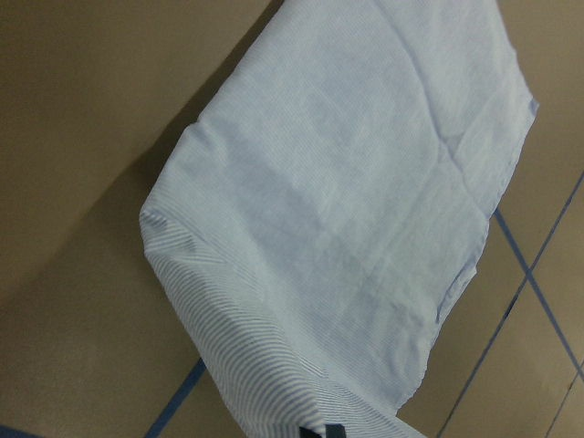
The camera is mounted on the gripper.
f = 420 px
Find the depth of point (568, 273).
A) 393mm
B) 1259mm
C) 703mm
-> C) 703mm
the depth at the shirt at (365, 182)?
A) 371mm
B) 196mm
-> A) 371mm
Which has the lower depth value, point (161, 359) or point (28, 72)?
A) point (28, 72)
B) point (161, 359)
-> A) point (28, 72)
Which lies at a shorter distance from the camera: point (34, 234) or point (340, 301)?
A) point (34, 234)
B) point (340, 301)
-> A) point (34, 234)
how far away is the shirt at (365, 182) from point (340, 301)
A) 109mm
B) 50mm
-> A) 109mm
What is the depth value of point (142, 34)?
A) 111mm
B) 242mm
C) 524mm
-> B) 242mm
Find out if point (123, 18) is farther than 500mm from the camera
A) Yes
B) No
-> B) No
